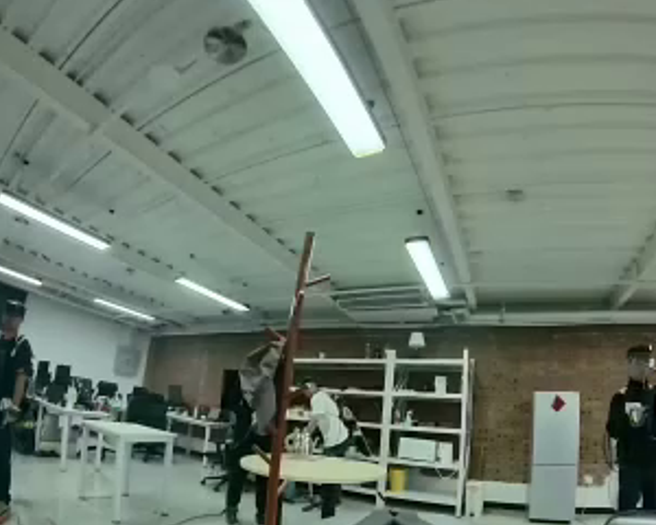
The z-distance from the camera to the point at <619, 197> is 198 cm.
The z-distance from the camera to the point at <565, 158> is 188 cm.
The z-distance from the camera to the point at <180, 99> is 209 cm.
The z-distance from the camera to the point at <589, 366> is 311 cm.
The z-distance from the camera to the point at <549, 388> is 322 cm.
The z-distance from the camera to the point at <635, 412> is 141 cm.
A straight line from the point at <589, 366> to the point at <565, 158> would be 282 cm long.
